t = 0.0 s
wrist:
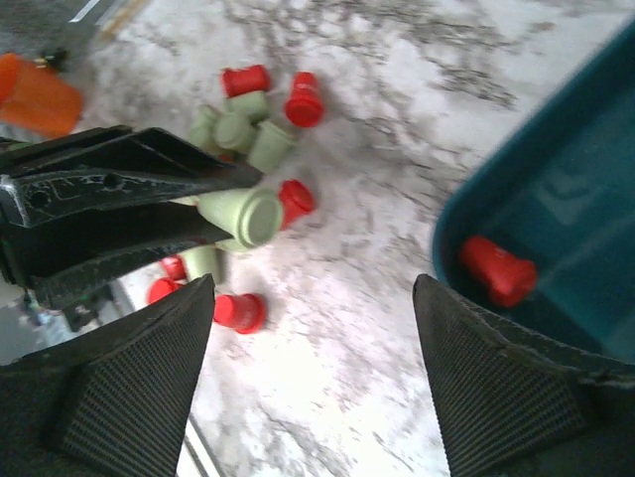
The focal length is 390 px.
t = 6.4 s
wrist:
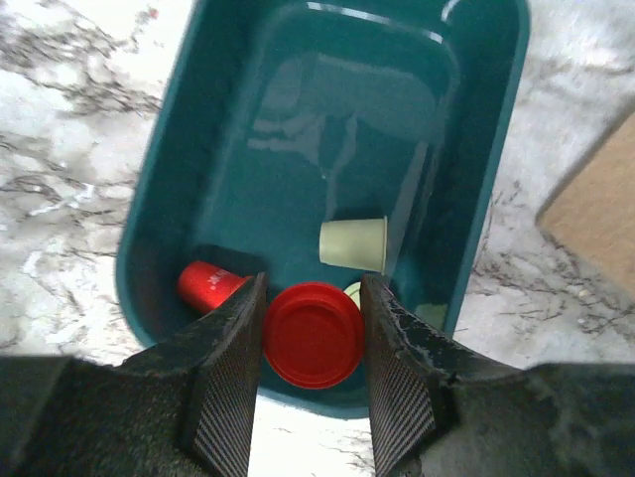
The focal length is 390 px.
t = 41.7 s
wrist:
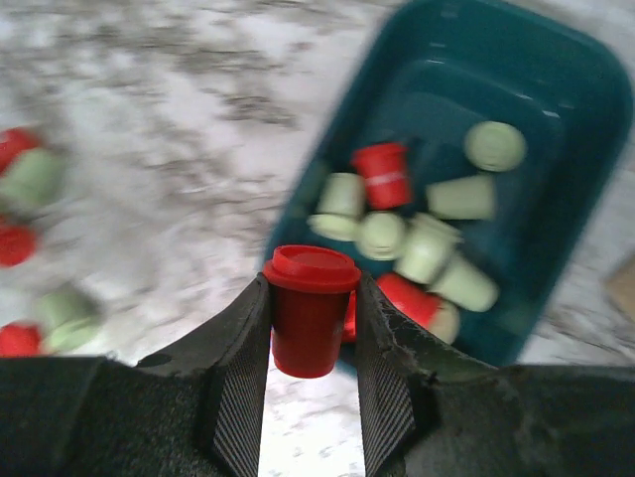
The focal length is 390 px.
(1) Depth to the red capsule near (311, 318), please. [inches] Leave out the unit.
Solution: 5.2
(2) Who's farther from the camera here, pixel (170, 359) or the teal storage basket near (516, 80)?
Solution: teal storage basket near (516, 80)
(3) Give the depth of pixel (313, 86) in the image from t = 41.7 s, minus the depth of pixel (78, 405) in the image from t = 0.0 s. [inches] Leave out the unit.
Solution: 9.8
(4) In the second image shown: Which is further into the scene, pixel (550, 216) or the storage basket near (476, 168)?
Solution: pixel (550, 216)
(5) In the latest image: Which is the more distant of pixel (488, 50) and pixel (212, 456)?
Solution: pixel (488, 50)
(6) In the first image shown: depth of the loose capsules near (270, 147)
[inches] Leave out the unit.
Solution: 13.9
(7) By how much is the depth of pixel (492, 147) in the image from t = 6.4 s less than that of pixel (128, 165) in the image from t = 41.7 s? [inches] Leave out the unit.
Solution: 5.7
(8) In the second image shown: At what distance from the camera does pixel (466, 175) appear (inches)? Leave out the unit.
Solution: 8.2
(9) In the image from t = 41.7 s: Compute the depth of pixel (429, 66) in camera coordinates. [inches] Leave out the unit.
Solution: 11.7
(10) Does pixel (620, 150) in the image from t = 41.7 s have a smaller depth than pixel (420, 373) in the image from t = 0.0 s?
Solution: Yes.
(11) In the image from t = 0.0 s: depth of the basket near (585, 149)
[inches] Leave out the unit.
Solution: 10.4
